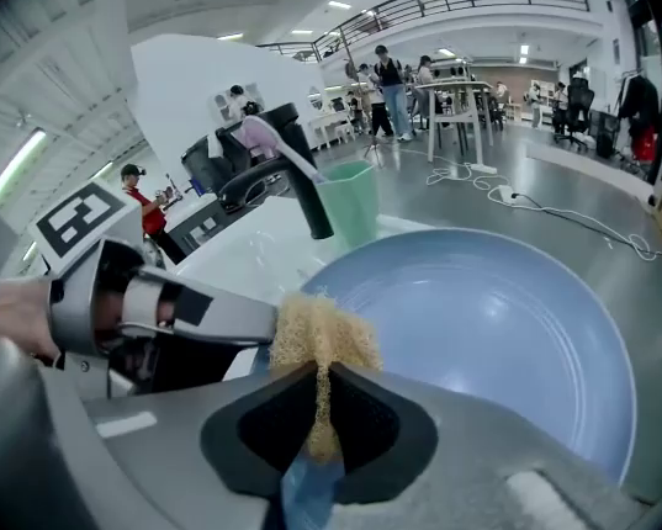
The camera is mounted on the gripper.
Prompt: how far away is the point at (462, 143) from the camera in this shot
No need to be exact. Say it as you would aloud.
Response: one hundred sixty-four centimetres

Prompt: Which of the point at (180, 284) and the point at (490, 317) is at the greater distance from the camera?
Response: the point at (490, 317)

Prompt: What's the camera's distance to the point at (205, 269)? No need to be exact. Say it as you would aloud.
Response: thirty-four centimetres

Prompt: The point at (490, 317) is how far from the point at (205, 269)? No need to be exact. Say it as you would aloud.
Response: forty-five centimetres

